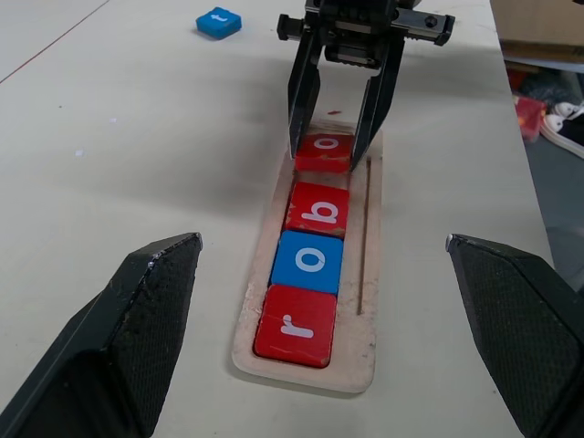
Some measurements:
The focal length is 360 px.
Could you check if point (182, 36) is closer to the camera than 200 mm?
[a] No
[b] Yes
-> [a]
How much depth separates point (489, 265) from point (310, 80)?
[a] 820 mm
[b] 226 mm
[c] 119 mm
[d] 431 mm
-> [c]
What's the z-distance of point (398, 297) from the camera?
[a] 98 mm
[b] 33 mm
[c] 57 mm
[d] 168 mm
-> [d]
